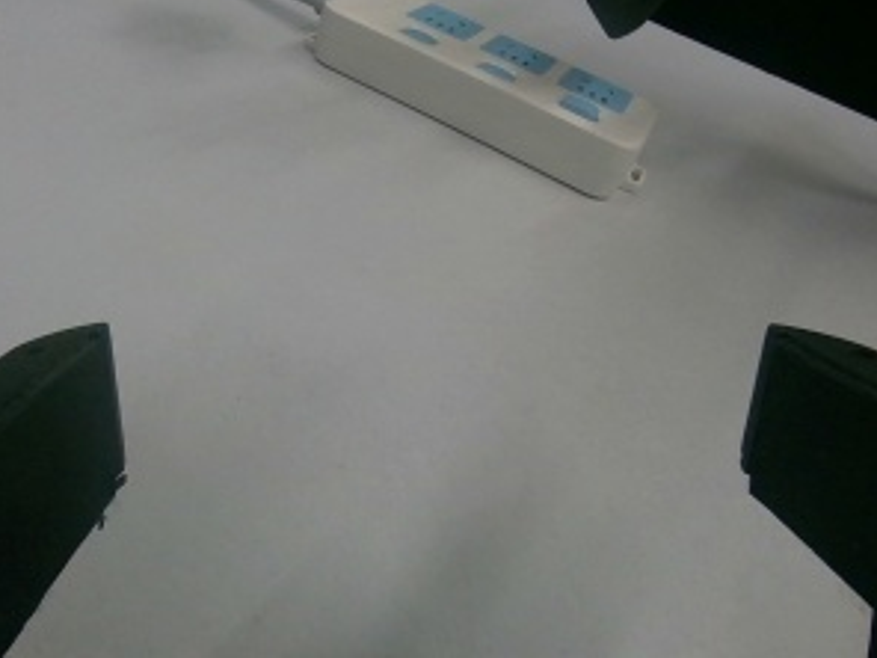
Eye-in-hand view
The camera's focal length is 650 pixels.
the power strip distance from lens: 29 centimetres
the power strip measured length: 16 centimetres
